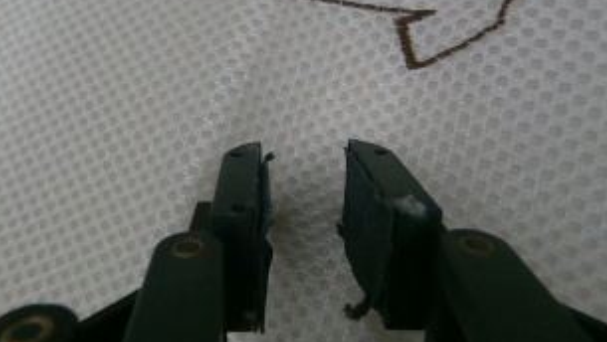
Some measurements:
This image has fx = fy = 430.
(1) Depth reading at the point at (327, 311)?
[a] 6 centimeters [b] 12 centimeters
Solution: [b]
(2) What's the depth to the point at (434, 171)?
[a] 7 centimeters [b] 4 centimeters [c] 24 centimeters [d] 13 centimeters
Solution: [d]
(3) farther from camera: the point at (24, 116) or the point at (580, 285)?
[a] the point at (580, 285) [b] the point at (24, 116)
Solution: [b]
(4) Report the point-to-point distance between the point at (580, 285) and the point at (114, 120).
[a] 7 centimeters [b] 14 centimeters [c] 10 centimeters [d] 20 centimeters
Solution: [b]
